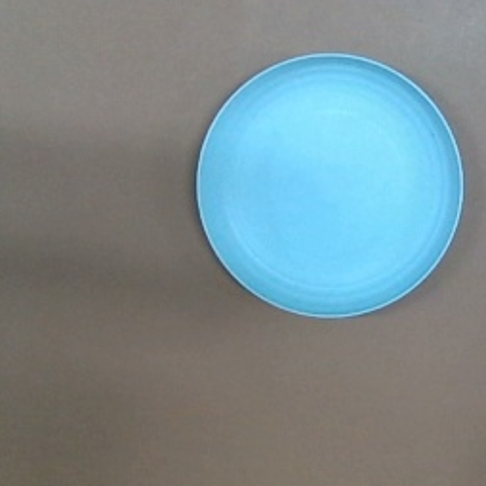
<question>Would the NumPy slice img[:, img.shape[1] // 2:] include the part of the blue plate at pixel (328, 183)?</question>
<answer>Yes.</answer>
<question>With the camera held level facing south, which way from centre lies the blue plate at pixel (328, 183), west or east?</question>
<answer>West.</answer>
